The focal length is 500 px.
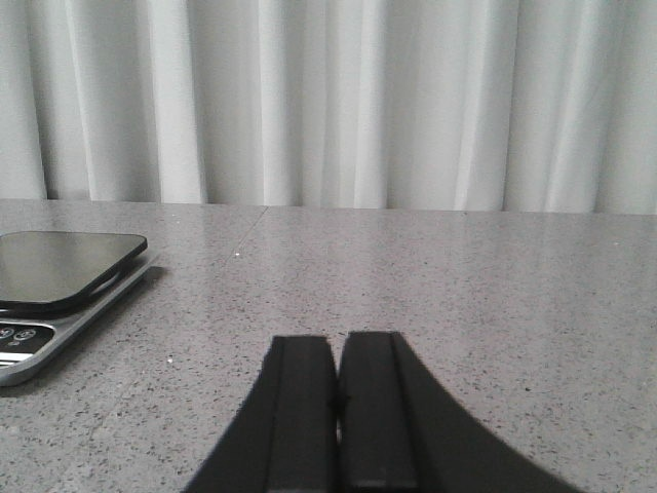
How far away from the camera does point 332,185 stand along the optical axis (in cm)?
73.4

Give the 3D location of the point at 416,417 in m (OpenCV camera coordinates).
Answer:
(0.014, 0.027, 0.076)

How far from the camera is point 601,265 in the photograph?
0.509 m

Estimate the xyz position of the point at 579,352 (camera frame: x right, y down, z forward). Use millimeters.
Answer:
(174, 81, 350)

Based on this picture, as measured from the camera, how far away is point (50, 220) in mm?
646

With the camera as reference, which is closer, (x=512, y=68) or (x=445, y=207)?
(x=512, y=68)

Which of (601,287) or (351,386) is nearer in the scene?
(351,386)

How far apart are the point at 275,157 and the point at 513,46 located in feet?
1.117

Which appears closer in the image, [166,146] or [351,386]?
[351,386]

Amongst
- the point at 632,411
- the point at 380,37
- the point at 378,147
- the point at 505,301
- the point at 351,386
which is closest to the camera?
the point at 351,386

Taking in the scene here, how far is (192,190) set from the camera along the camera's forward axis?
731mm

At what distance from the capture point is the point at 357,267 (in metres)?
0.496

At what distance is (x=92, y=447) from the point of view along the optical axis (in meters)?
0.257

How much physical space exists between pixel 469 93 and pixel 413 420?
25.75 inches

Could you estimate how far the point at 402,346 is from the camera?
0.101 m

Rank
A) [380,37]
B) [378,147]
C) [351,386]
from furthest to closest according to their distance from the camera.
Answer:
[378,147]
[380,37]
[351,386]

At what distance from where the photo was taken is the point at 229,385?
1.009ft

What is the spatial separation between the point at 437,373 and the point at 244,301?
0.569 ft

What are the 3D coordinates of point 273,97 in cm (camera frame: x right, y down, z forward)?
(-7.0, -18.6, 68.4)

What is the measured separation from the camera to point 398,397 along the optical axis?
8.6 cm

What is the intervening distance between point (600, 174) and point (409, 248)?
336 millimetres

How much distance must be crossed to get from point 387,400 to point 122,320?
0.342m

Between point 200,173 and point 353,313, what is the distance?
0.408m
